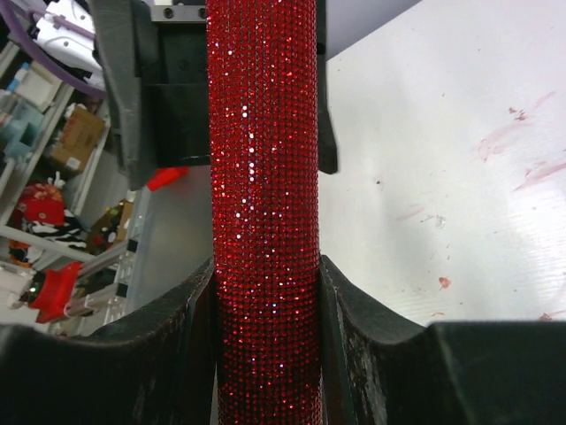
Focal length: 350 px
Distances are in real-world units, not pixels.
Distance from pixel (114, 197) to pixel (348, 172)? Reply in plain English.

approx 228.5 cm

What is the distance between pixel (503, 411) and pixel (208, 395), measured point to point? Reply in plain English.

They're about 8.7 cm apart.

Between pixel (145, 271) and pixel (208, 395), which is at greater depth? Reply in plain English.

Pixel (145, 271) is further.

What's the camera depth reading for pixel (231, 87)? Reply in plain English.

That's 10.8 cm.

Given 500 cm, is pixel (114, 197) nearer the camera than that? (Y/N)

Y

